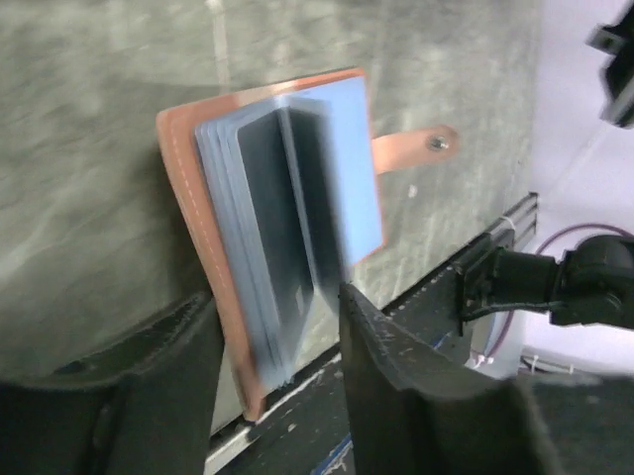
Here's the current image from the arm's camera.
the spot at (400,222) or the spot at (38,197) in front: the spot at (38,197)
the spot at (323,433) distance from lens: 24.8 centimeters
the spot at (622,279) z-depth: 38.4 centimeters
